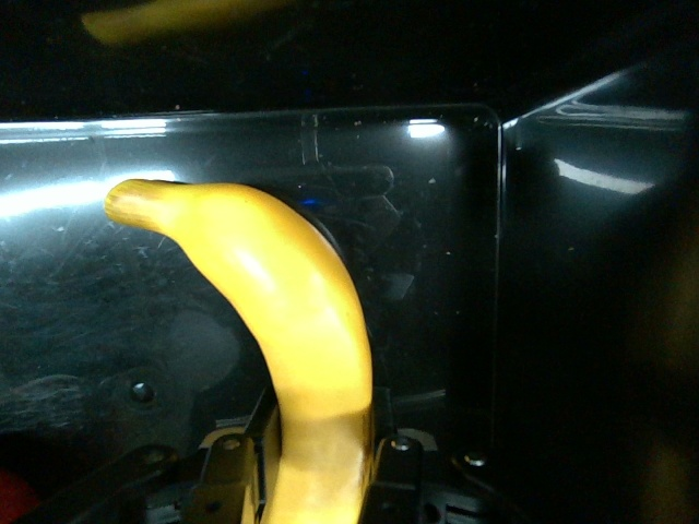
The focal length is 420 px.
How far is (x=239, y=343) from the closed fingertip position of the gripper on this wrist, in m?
0.05

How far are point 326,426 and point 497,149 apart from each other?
0.12m

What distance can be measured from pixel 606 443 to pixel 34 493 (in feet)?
0.71

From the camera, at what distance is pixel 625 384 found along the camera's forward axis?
0.12 metres

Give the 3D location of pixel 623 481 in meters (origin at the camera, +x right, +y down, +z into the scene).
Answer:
(0.081, 0.064, 0.125)

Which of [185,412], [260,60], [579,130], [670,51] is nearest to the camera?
[670,51]

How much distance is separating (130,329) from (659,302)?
18.0 cm

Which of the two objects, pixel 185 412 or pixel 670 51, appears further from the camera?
pixel 185 412

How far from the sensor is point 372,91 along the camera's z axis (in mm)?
156

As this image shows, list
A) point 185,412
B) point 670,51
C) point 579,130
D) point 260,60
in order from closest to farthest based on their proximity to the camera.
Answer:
point 670,51 < point 579,130 < point 260,60 < point 185,412

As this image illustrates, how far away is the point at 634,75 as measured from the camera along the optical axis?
109 millimetres

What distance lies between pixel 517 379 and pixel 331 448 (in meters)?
0.08

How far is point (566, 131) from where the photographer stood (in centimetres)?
13.2

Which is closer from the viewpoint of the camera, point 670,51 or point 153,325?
point 670,51

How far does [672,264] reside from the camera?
103 millimetres

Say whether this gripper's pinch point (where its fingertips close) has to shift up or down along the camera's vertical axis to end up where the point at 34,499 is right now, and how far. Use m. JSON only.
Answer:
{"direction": "down", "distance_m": 0.032}

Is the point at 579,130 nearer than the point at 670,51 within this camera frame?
No

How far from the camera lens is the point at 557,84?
134 millimetres

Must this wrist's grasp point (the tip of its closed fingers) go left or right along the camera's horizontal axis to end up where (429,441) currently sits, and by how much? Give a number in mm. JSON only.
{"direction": "right", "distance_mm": 43}

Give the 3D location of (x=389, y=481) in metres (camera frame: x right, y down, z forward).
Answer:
(0.008, 0.049, 0.095)

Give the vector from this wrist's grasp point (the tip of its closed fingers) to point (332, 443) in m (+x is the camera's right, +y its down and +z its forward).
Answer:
(0.004, -0.005, -0.028)

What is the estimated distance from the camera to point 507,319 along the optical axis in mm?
171

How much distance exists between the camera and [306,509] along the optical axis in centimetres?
13.8

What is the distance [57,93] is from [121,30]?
0.107 ft

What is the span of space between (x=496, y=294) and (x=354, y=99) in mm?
95

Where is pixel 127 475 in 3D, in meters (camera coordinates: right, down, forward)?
(-0.055, 0.051, 0.102)

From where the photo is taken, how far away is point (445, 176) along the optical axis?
0.16 meters
